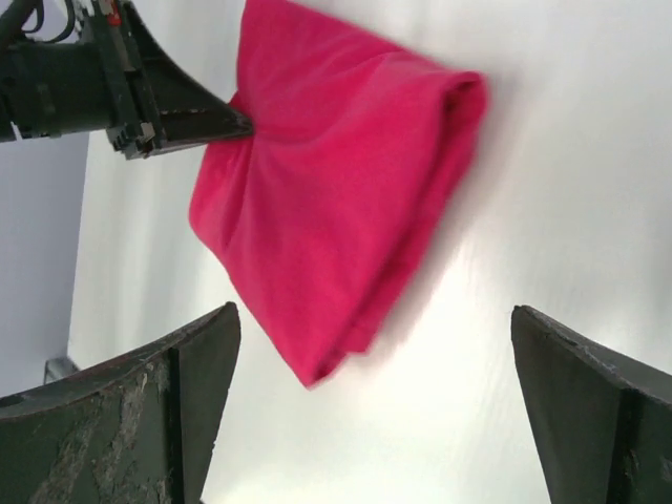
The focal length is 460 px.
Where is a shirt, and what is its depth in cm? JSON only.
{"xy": [340, 200], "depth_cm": 29.8}
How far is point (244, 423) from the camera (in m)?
0.397
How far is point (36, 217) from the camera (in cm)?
64.6
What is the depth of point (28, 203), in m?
0.634
